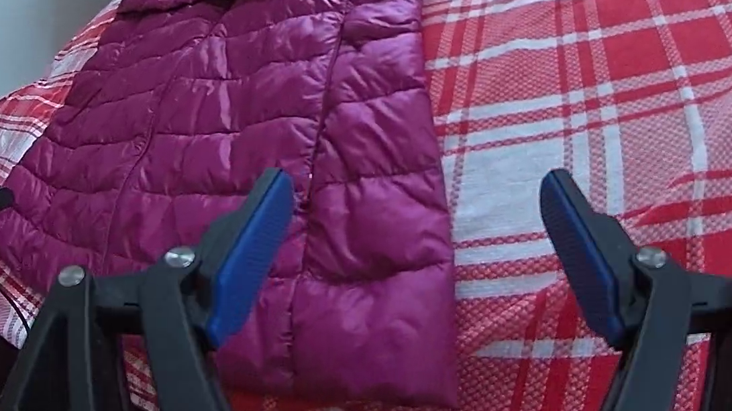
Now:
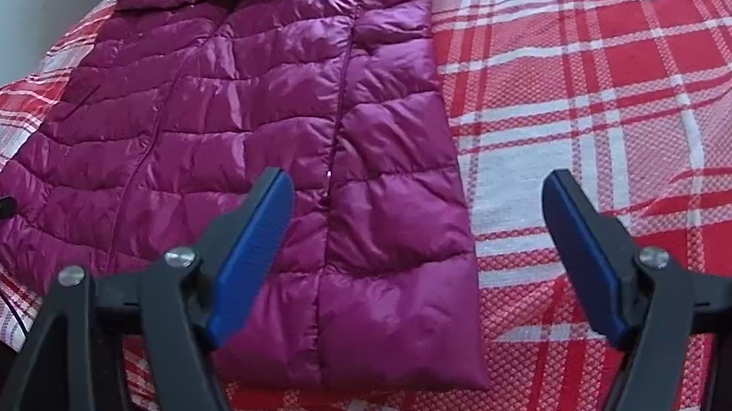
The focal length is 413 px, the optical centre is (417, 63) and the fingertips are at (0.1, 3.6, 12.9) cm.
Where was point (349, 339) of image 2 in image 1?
[320, 348]
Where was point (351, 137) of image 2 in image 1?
[332, 137]
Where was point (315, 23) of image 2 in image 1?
[305, 20]
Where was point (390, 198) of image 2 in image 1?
[367, 202]
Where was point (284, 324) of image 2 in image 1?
[260, 329]
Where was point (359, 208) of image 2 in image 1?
[337, 212]
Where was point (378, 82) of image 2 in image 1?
[362, 79]
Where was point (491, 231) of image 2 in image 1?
[474, 238]
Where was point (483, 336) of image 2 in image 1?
[458, 351]
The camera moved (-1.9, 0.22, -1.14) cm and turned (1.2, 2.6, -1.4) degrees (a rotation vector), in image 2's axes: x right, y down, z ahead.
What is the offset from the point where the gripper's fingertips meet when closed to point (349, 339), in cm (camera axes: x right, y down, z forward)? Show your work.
Same point in image 1: (320, 348)
Lens distortion: too large to triangulate
Depth by eye ≈ 14.0 cm
Right of the camera ≈ -2.8 cm
Down from the camera ≈ 11.3 cm
From the fingertips = (right, down, depth) - fingertips = (-2.8, 11.3, 14.0) - (0.1, 3.6, 12.9) = (-2.9, 7.7, 1.1) cm
Between the fingers? no
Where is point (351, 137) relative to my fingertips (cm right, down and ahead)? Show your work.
Same point in image 1: (332, 137)
Lens distortion: small
With the camera's turn undone = (332, 137) rotated by (-1.2, -2.6, 1.4) degrees = (310, 144)
Shift in x = 310 - 351 = -41 px
Pixels from centre = 310 - 417 = -107 px
Depth = (focal length × move right - pixels from centre × move ahead) / shift = (413 × (-1.9) - (-107) × (-1.14)) / (-41) = (-784.7 - 121.98) / (-41) = -906.68 / (-41) = 22.1 cm
Right of the camera = (x - centre x) × depth / focal length = (351 - 417) × 22.1 / 413 = -3.5 cm
Down from the camera = (y - centre y) × depth / focal length = (137 - 63) × 22.1 / 413 = 4.0 cm
From the fingertips = (right, down, depth) - fingertips = (-3.5, 4.0, 22.1) - (0.1, 3.6, 12.9) = (-3.6, 0.4, 9.2) cm
Between the fingers? no
